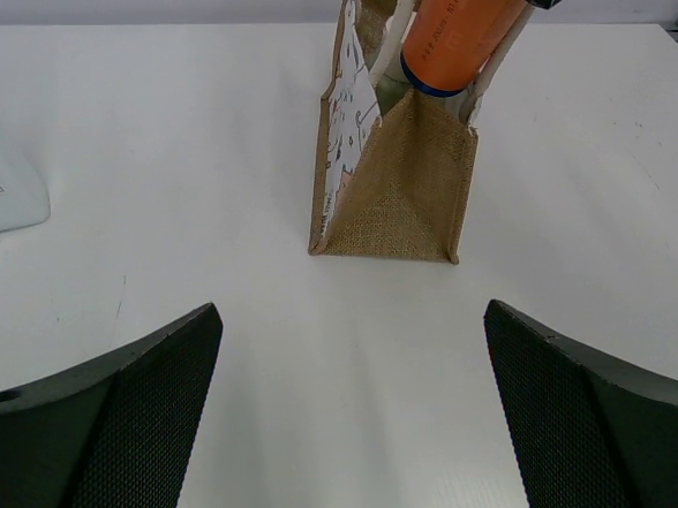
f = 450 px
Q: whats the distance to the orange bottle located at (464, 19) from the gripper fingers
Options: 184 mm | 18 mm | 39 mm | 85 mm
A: 184 mm
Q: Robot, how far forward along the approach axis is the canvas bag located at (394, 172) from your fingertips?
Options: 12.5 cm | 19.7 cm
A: 19.7 cm
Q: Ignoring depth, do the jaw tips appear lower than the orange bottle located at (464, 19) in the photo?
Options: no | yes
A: yes
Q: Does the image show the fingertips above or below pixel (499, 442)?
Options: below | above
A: above
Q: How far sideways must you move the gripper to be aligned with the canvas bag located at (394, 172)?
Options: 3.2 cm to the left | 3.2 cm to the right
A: 3.2 cm to the right
